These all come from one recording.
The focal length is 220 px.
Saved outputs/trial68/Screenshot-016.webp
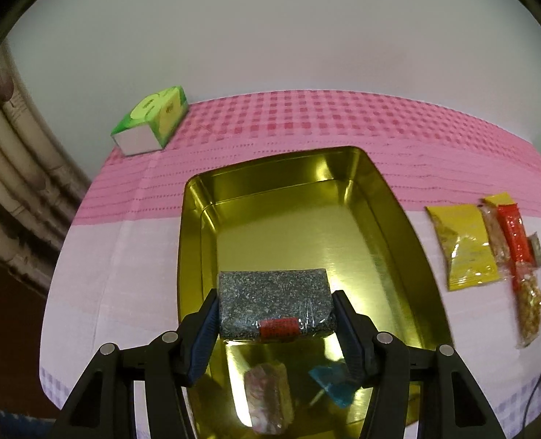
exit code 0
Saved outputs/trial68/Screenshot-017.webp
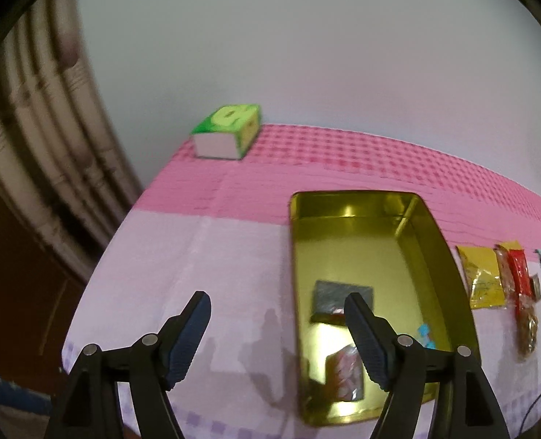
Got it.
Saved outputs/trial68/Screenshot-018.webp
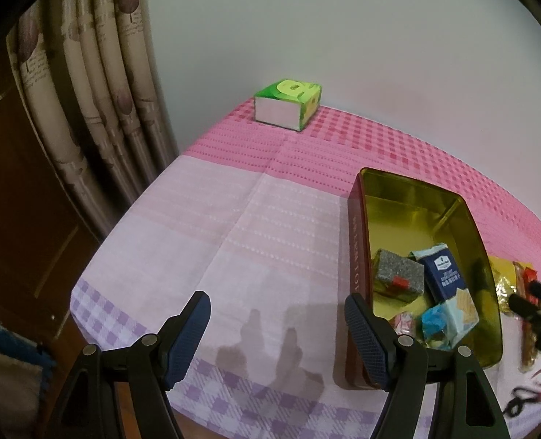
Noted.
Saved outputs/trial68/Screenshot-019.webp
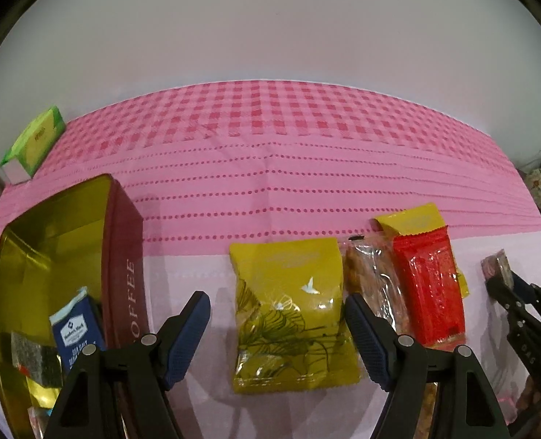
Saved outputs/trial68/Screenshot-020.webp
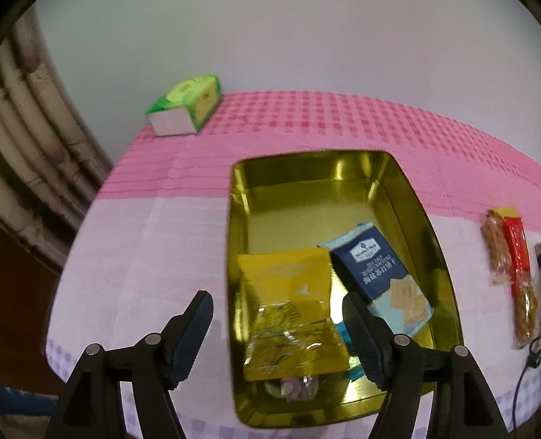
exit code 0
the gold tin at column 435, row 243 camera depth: 15 centimeters
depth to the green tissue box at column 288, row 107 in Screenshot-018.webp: 36 centimeters
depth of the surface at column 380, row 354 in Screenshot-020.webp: 6 centimeters
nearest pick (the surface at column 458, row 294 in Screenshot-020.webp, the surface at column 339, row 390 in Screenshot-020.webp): the surface at column 339, row 390 in Screenshot-020.webp
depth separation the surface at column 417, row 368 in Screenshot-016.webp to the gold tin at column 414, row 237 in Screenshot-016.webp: 9 centimeters
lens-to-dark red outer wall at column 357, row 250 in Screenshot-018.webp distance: 20 centimeters
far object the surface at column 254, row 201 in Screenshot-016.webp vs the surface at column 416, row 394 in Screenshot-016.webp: the surface at column 254, row 201 in Screenshot-016.webp
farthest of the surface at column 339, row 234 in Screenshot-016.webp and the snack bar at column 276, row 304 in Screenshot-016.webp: the surface at column 339, row 234 in Screenshot-016.webp
